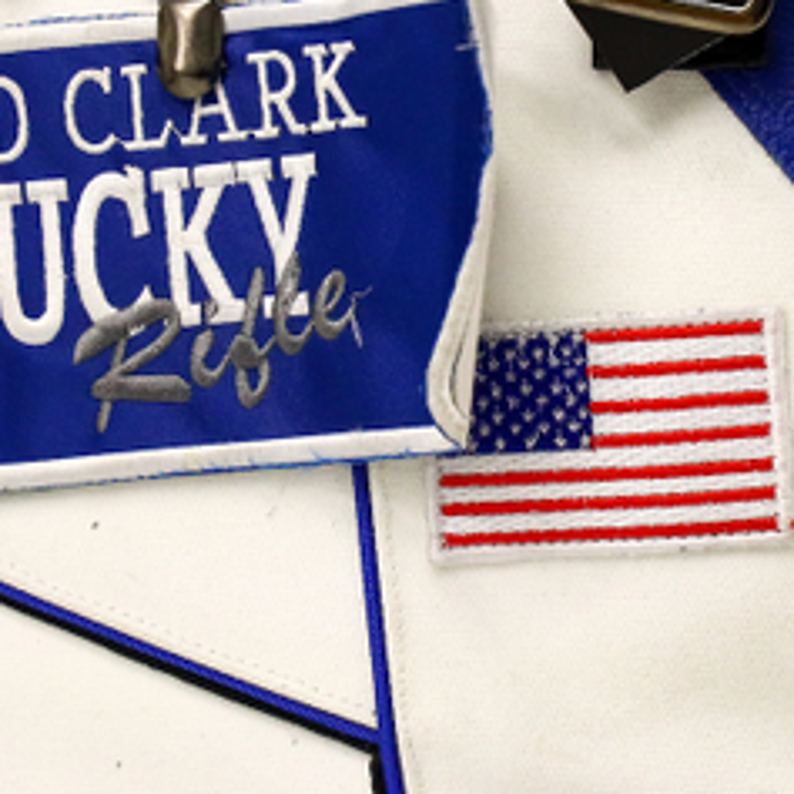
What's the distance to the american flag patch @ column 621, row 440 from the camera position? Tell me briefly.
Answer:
Around 63.9 cm.
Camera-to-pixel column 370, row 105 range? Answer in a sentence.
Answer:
The depth is 63.1 cm.
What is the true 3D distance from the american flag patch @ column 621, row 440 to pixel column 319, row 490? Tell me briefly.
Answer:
Roughly 7.4 cm.
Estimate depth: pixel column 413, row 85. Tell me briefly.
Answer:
Roughly 62.7 cm from the viewpoint.
